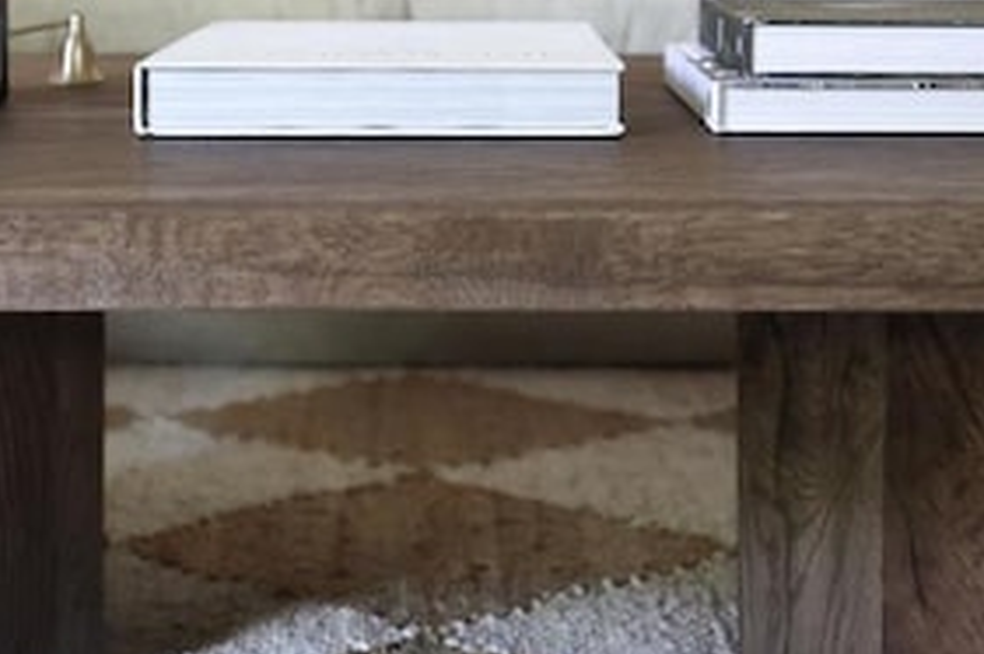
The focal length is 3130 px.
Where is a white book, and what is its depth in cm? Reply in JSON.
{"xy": [379, 82], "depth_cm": 197.7}
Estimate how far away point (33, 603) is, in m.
2.144
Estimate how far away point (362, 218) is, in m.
1.783
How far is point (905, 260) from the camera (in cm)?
178.2
